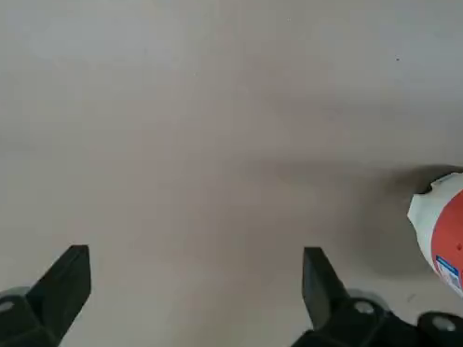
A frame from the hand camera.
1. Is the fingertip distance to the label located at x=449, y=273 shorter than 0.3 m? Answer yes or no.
no
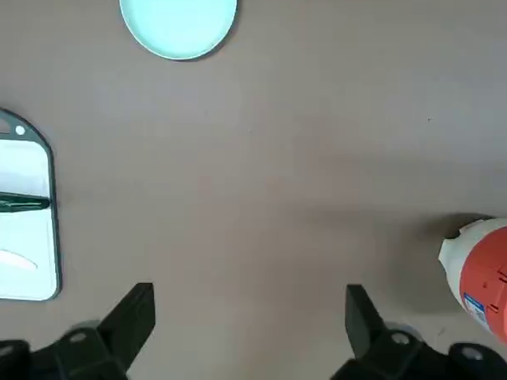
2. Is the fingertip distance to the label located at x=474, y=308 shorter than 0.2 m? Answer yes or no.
no
